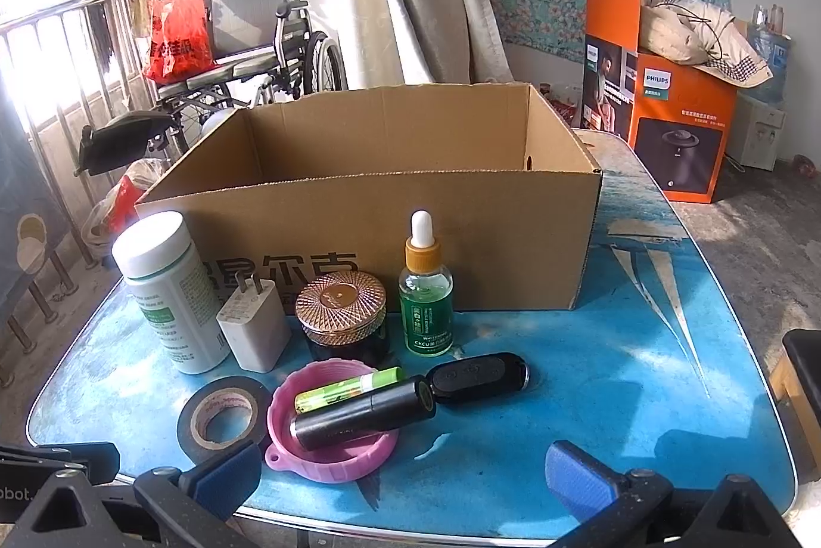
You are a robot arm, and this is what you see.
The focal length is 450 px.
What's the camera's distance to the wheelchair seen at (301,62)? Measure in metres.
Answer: 1.348
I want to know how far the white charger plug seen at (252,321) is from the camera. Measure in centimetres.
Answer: 27.4
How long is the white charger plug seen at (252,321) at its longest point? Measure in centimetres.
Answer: 7.0
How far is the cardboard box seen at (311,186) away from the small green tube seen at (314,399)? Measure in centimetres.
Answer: 12.8
